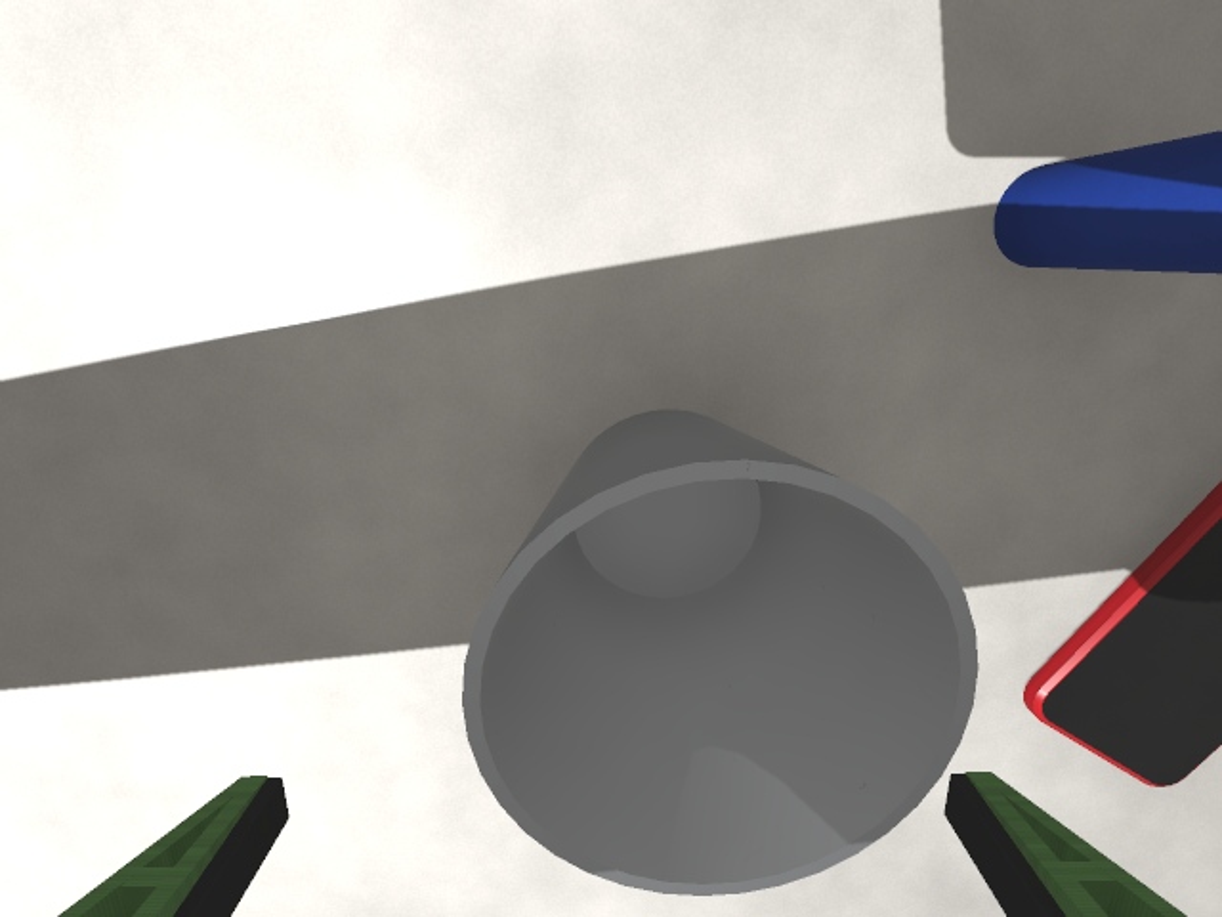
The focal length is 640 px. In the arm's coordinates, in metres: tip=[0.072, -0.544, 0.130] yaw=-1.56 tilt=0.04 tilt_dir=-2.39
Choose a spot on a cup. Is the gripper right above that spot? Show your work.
Cup: pixel (715, 663)
Where the gripper would land: (604, 529)
Error right in the picture ≈ 0.029 m
Error up in the picture ≈ -0.026 m
Picture right, in the arm's axes = (cos(yaw), sin(yaw)) = (cos(-1.56), sin(-1.56)) = (0.011, -1.000)
Picture up, in the arm's axes = (-sin(yaw), cos(yaw)) = (1.000, 0.011)
Move = error right × picture right + error up × picture up = 0.029 × (0.011, -1.000) + (-0.026) × (1.000, 0.011) = (-0.026, -0.029) m
New position = tip + move = (0.072, -0.544) + (-0.026, -0.029) = (0.046, -0.573) m
Distance to move = √((-0.026)² + (-0.029)²) = 0.039 m
Lined up (within 0.02 m)? 0.039 ≥ 0.02, so no
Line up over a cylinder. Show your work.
Cylinder: pixel (1119, 211)
Where the gripper would land: (604, 529)
Error right in the picture ≈ 0.104 m
Error up in the picture ≈ 0.086 m
Picture right, in the arm's axes = (cos(yaw), sin(yaw)) = (cos(-1.56), sin(-1.56)) = (0.011, -1.000)
Picture up, in the arm's axes = (-sin(yaw), cos(yaw)) = (1.000, 0.011)
Move = error right × picture right + error up × picture up = 0.104 × (0.011, -1.000) + 0.086 × (1.000, 0.011) = (0.087, -0.103) m
New position = tip + move = (0.072, -0.544) + (0.087, -0.103) = (0.159, -0.647) m
Distance to move = √(0.087² + (-0.103)²) = 0.135 m
Lined up before moving (within 0.02 m)? 0.135 ≥ 0.02, so no
